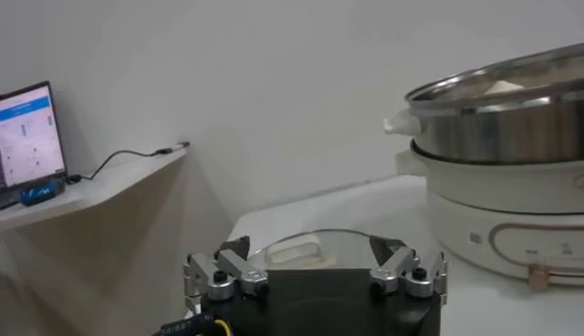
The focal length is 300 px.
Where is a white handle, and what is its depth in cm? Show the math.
Pixel: (402, 125)
Endpoints: (383, 122), (419, 122)
Size in pixels = 419 - 383 = 36 px
Real size ≈ 4.8 cm
Distance from the camera = focal length × real size / size in pixels = 300 × 4.8 / 36 = 40.0 cm
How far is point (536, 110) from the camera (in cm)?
26.4
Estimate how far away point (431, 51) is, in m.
0.656
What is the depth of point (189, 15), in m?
0.670
